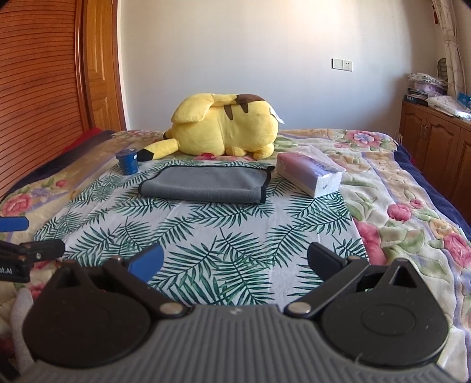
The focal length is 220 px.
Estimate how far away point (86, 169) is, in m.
0.633
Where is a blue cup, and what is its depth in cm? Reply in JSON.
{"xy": [126, 157], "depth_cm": 56.2}
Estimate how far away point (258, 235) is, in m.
0.359
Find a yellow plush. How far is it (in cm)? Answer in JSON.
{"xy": [236, 125], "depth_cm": 70.2}
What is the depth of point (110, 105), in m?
1.575
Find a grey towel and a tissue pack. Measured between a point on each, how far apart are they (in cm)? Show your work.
Grey towel: pixel (205, 184), depth ≈ 50.3 cm
Tissue pack: pixel (308, 168), depth ≈ 45.8 cm
Offset across the image ≈ 23.2 cm
Depth offset = 50.3 - 45.8 = 4.5 cm
Straight-line distance = √(offset across the image² + depth offset²) = √(23.2² + 4.5²) = 23.6 cm
